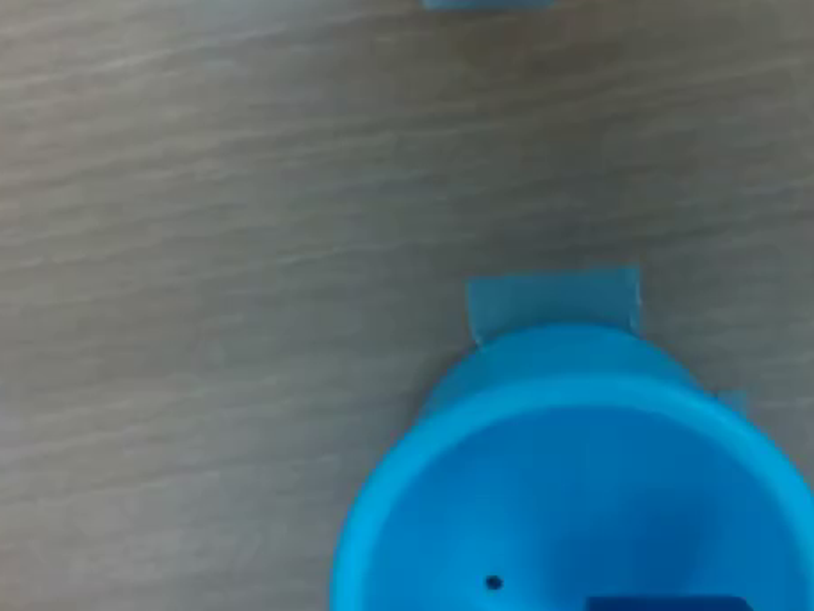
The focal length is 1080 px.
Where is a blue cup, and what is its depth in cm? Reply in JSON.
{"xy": [569, 471], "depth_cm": 27.9}
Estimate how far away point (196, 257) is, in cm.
27.6
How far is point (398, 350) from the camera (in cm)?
28.0
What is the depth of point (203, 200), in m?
0.273
